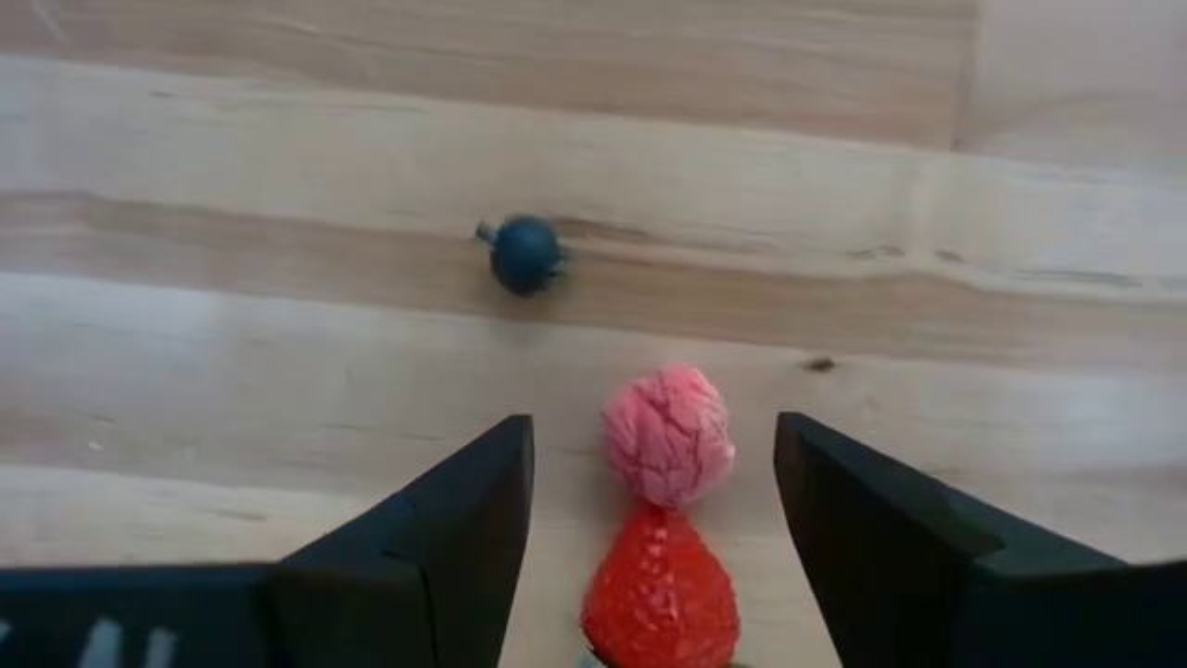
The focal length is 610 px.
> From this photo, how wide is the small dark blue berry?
0.014 metres
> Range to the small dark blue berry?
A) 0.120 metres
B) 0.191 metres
A)
